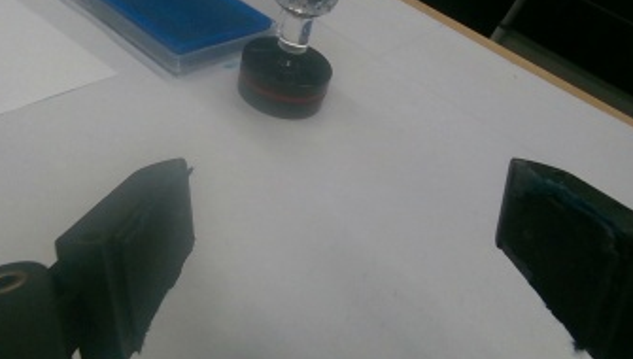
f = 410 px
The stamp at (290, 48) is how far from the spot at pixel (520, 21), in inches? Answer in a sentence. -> Taking depth into account, the spot at pixel (520, 21) and the stamp at (290, 48) are 63.2 in apart.
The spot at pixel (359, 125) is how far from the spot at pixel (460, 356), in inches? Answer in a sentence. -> Taking depth into account, the spot at pixel (460, 356) and the spot at pixel (359, 125) are 5.5 in apart.
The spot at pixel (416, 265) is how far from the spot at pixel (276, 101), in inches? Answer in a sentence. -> Taking depth into account, the spot at pixel (276, 101) and the spot at pixel (416, 265) are 4.4 in apart.
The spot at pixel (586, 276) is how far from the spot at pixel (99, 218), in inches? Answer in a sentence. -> Taking depth into account, the spot at pixel (99, 218) and the spot at pixel (586, 276) are 3.3 in apart.
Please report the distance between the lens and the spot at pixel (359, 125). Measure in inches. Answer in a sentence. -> Along the camera's viewing axis, the spot at pixel (359, 125) is 9.9 in out.
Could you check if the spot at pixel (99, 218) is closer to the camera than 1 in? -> no
